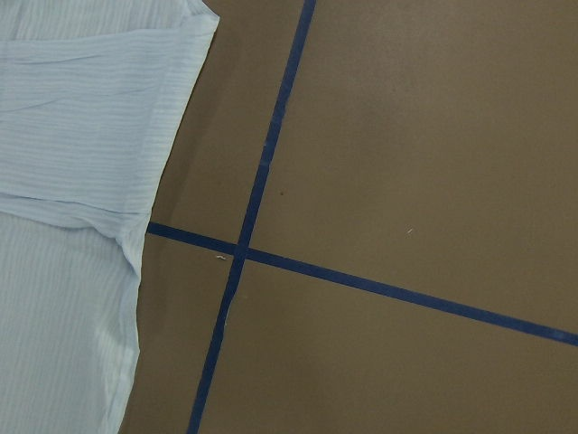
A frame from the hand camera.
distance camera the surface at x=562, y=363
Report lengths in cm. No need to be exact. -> The depth is 36 cm.
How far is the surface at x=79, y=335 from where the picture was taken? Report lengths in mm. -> It's 354 mm away.
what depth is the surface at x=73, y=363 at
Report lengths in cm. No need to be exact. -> It's roughly 35 cm from the lens.
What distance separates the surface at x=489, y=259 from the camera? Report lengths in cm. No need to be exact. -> Looks like 36 cm.
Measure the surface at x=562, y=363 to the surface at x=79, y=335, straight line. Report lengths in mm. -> approx 414 mm
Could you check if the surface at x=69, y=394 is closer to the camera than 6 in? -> no
